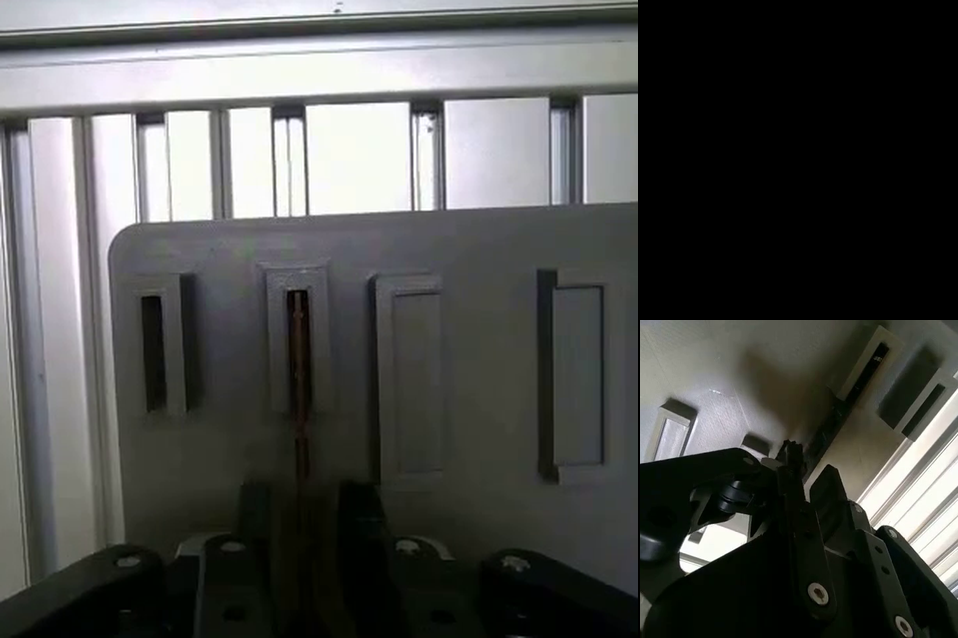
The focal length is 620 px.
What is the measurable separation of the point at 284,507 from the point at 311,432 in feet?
0.076

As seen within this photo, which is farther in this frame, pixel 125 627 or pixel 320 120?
pixel 320 120

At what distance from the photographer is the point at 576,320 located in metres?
0.171

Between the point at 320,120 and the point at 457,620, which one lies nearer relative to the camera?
the point at 457,620

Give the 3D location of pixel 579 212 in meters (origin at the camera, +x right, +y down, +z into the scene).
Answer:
(0.071, -0.029, 0.175)

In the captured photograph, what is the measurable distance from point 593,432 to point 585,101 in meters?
0.093

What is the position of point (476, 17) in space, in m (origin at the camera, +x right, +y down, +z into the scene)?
(0.044, -0.086, 0.179)

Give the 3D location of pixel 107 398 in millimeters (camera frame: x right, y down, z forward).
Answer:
(-63, 24, 177)

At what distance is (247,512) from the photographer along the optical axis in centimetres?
13.2

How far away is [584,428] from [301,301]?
0.085m

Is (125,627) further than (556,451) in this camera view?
No

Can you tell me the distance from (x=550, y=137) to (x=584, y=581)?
0.404 feet

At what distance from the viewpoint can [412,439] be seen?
0.560ft

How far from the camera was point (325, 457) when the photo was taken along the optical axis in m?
0.175

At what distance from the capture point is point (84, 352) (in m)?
0.176

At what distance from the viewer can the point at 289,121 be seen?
178 mm

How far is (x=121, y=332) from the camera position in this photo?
0.160 metres

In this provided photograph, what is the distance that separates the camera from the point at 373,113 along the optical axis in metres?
0.178

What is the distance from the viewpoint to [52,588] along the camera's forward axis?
93 mm

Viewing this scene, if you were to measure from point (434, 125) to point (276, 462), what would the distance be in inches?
4.19

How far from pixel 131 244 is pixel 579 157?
129 millimetres
